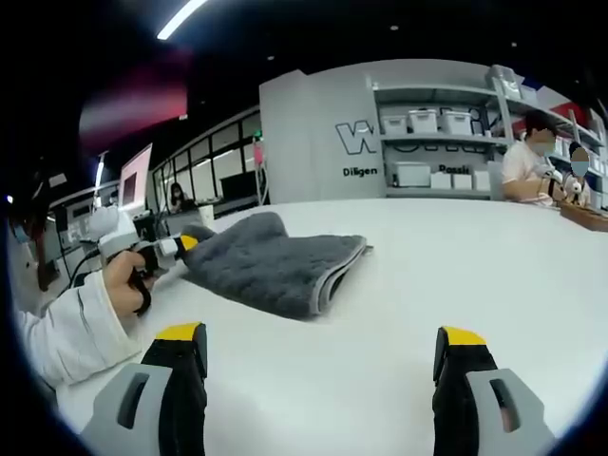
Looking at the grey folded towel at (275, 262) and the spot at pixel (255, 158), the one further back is the spot at pixel (255, 158).
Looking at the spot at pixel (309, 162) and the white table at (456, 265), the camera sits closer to the white table at (456, 265).
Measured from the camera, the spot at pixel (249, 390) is 0.11 meters away.
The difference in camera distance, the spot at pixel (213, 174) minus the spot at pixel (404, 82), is 2.19 meters.
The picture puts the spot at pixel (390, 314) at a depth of 0.17 meters.
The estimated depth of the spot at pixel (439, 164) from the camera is 2.09 meters.
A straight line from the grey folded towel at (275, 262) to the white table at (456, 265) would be 0.25 meters long.
